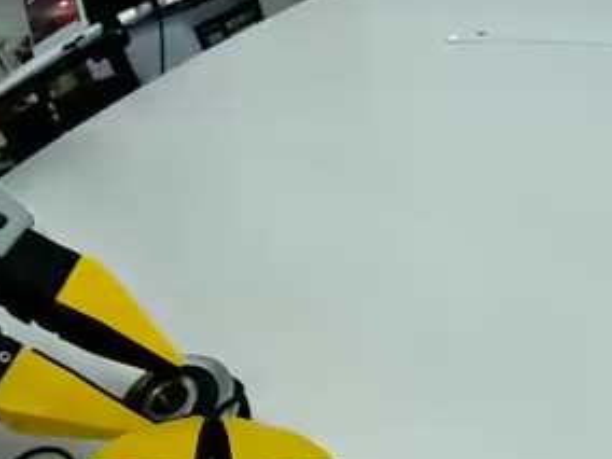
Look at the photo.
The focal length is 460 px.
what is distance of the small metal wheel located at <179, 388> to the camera 13.7 cm.
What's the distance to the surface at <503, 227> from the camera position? 18.9 cm.
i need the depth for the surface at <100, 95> 226.1 cm.
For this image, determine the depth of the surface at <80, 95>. 234.3 cm.
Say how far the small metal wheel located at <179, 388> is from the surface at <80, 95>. 267.3 cm.
